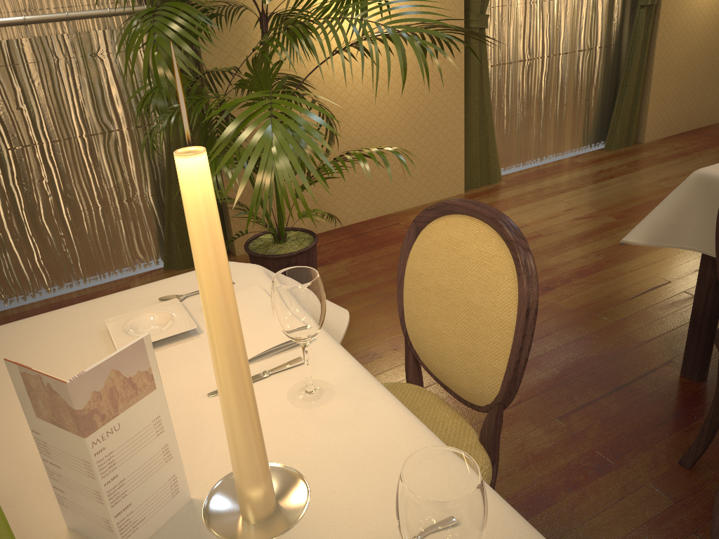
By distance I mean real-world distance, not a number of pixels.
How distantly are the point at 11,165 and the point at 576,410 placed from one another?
276 centimetres

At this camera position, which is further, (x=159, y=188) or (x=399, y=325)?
(x=159, y=188)

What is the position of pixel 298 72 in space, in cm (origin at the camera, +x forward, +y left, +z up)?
(338, 33, 107)

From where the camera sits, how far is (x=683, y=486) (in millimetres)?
1801

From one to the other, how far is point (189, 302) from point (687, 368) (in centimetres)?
179

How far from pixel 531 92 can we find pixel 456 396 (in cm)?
357

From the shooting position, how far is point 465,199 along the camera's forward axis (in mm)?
1347

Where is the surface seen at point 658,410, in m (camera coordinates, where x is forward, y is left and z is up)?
(2.11, -1.01, -0.48)

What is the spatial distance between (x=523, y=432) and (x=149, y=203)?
2329 mm

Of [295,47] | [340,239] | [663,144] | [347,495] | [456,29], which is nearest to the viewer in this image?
[347,495]

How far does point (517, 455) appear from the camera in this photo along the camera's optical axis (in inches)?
77.4

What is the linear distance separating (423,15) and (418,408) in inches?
113

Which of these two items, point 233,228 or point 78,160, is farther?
point 233,228

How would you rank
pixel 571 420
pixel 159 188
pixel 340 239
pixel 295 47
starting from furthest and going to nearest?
pixel 340 239, pixel 159 188, pixel 295 47, pixel 571 420

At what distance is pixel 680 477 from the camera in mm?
1832

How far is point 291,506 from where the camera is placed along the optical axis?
16.0 inches

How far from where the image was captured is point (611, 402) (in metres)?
2.16

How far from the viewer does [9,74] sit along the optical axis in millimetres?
2887

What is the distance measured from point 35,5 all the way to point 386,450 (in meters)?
2.89

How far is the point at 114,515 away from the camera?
77 cm

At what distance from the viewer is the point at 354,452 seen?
94 cm

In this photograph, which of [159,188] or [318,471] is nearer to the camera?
[318,471]

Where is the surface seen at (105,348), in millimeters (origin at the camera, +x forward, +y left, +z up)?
(1270, 518, -161)
